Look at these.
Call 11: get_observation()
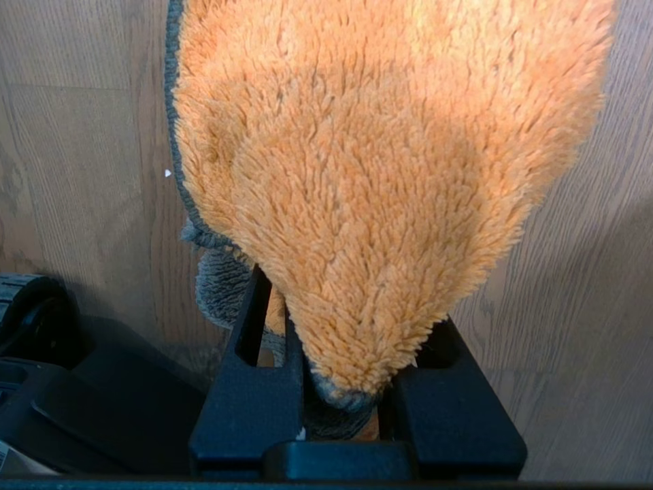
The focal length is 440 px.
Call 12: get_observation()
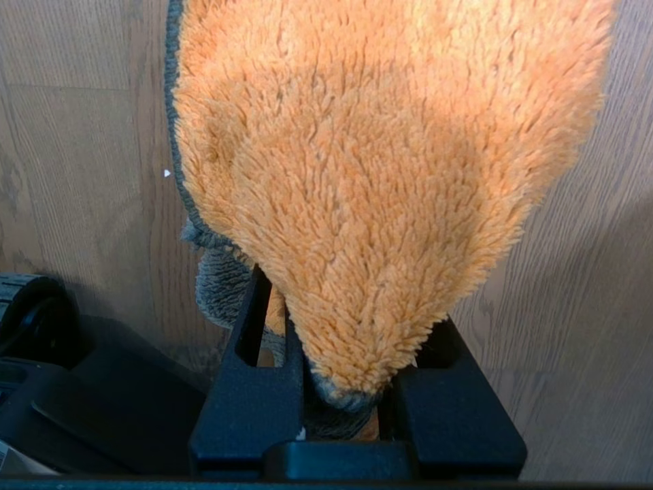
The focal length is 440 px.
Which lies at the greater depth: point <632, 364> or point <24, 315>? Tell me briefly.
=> Point <632, 364> is farther.
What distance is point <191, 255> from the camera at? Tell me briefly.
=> Depth: 481mm.
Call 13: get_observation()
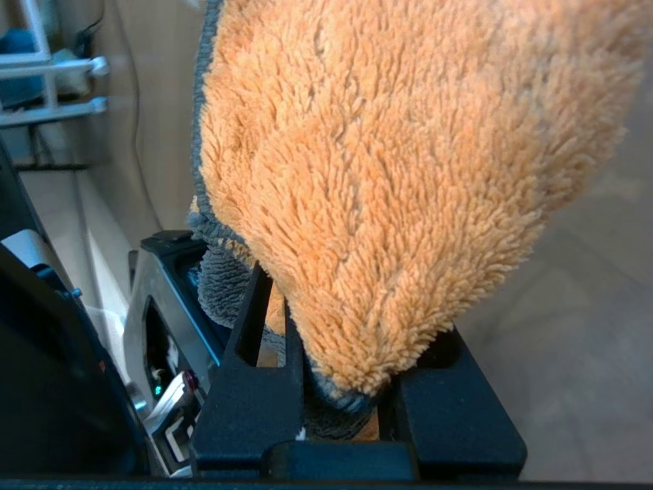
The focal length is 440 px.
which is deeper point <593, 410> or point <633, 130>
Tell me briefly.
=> Point <593, 410>, it's more distant.
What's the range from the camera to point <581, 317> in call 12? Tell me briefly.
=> 493mm.
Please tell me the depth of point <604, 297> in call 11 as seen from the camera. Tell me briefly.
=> 482mm from the camera.
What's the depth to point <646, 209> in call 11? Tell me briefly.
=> Approximately 440mm.
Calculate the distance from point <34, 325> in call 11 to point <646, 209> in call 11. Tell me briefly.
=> It comes to 634mm.
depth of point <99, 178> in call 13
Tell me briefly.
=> I'd estimate 1493mm.
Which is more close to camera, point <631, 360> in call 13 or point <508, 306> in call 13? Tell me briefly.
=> It looks like point <631, 360> in call 13 is nearer.
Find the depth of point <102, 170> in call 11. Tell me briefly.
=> It's 445mm away.
